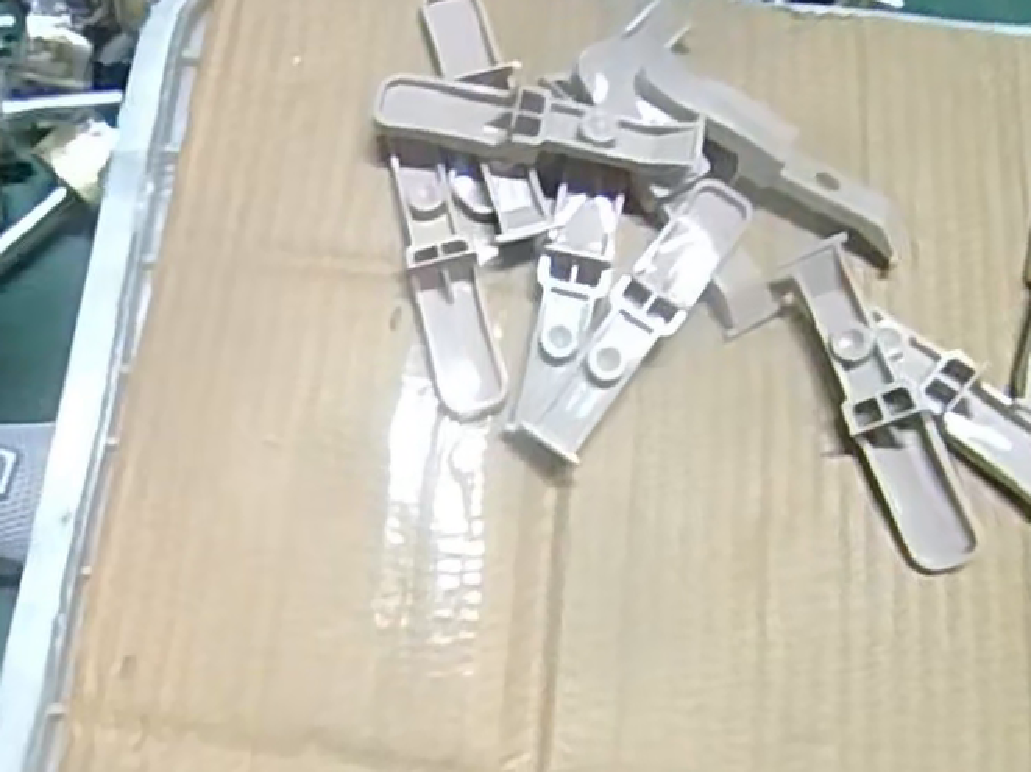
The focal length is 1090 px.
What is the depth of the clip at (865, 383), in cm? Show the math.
Opposite edges: (805, 253), (959, 568)
Actual size ≈ 10.4 cm
Size in the image = √((959 - 805)² + (568 - 253)²) = 351 px
Distance from the camera = focal length · actual size / size in the image = 1090 · 10.4 / 351 = 32.3 cm
